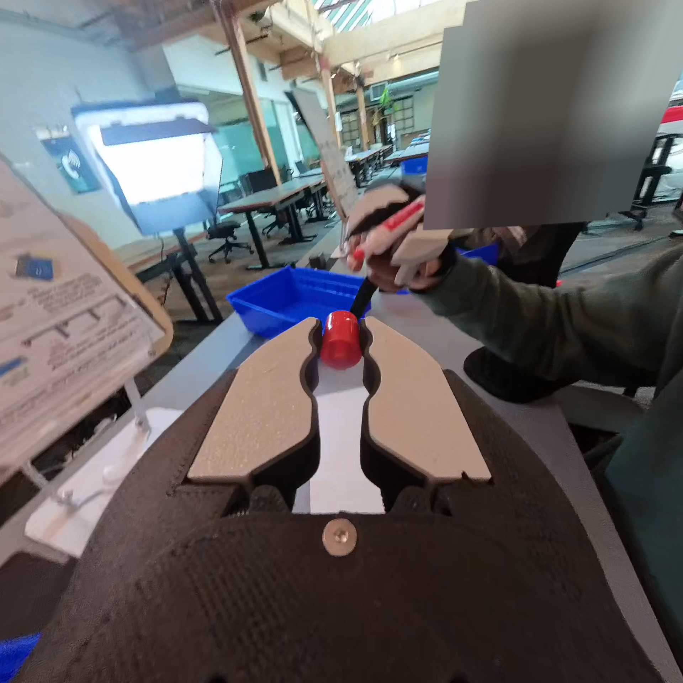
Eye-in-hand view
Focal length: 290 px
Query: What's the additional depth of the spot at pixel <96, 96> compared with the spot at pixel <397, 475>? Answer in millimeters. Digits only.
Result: 4110
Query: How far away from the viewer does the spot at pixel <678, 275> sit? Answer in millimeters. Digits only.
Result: 294
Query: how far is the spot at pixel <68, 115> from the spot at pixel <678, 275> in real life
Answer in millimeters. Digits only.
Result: 6182
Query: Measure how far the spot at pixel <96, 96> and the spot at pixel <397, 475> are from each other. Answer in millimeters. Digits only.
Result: 6536
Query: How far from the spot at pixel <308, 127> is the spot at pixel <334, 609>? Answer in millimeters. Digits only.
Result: 1237
